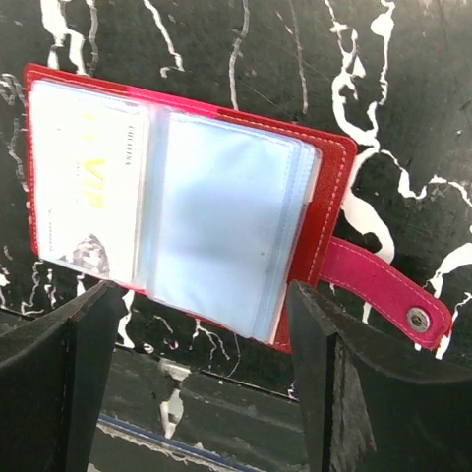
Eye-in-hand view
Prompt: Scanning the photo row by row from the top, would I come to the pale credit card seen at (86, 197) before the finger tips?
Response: yes

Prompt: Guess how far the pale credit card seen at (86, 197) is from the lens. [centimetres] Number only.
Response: 21.0

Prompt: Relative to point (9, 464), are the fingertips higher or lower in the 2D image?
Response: higher

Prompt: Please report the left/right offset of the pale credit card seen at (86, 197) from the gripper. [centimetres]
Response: left 5.9

